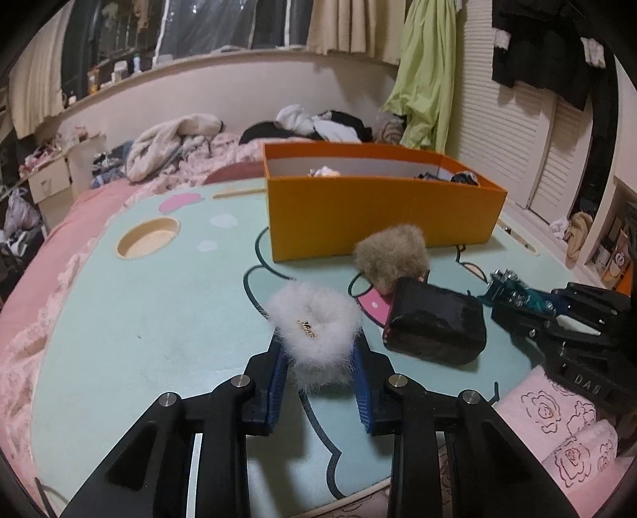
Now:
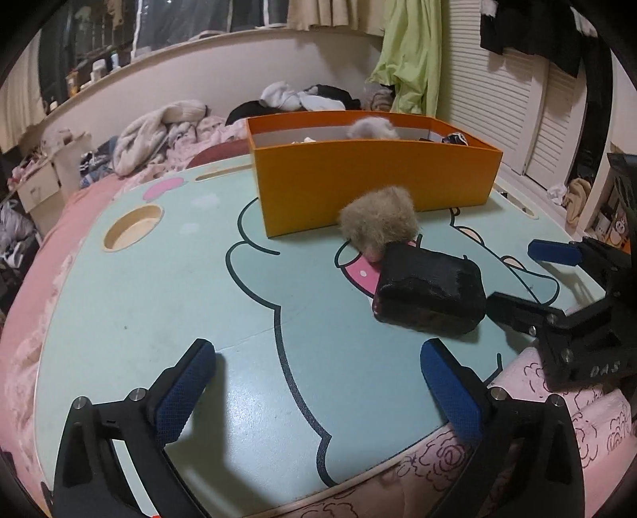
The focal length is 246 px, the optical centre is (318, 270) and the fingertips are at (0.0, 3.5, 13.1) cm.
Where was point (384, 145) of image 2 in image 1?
[398, 184]
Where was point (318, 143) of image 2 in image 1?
[333, 177]
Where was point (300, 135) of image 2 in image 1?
[315, 165]
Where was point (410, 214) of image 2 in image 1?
[422, 252]
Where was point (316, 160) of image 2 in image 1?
[331, 193]
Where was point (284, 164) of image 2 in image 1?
[300, 195]
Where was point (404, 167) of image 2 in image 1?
[417, 206]
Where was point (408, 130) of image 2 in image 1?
[419, 165]
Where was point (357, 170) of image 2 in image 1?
[372, 208]
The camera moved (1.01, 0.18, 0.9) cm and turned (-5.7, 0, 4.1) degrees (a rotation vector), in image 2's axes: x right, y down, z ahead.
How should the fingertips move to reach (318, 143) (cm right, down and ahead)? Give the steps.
Same point in image 1: (333, 177)
Lens distortion: too large to triangulate
Depth: about 13.4 cm
Right of the camera: about 0.0 cm
Down from the camera: about -7.7 cm
Offset = (right, down, depth) - fingertips = (0.0, -7.7, 13.4) - (0.0, 3.5, 13.1) = (0.0, -11.2, 0.3) cm
If I closed now, would that point be between the fingertips? no
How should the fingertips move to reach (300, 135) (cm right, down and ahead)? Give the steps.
Same point in image 1: (315, 165)
Lens distortion: too large to triangulate
Depth: about 23.3 cm
Right of the camera: about -1.9 cm
Down from the camera: about -14.4 cm
Offset = (right, down, depth) - fingertips = (-1.9, -14.4, 23.3) - (0.0, 3.5, 13.1) = (-1.9, -17.9, 10.2) cm
If I closed now, would that point be between the fingertips? no
